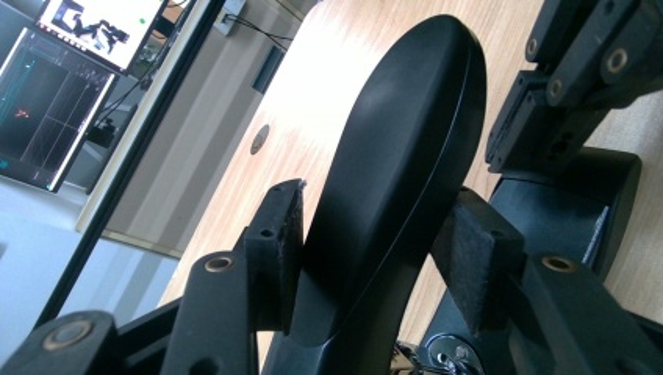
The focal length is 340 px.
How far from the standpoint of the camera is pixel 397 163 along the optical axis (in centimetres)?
7.4

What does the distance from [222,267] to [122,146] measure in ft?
4.57

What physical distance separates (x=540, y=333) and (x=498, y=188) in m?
0.11

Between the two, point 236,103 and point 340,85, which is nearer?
point 340,85

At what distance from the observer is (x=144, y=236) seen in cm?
137.0

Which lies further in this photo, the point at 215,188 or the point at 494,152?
the point at 215,188

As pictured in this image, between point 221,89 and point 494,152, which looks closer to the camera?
point 494,152

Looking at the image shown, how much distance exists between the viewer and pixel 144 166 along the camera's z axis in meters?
1.33

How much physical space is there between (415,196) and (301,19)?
163.2 cm

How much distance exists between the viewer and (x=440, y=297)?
174 mm

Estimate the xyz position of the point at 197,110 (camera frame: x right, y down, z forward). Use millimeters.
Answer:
(-553, -317, 1392)

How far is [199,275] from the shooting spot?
6.4 cm

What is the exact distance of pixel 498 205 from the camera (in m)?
0.15

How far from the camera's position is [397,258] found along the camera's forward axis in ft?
0.26

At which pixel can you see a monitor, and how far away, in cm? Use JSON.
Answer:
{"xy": [86, 30], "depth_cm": 143.2}

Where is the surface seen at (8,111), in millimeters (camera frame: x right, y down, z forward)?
(-1326, -310, 1382)

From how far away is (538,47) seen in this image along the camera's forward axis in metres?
0.11

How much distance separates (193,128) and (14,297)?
2.724 feet
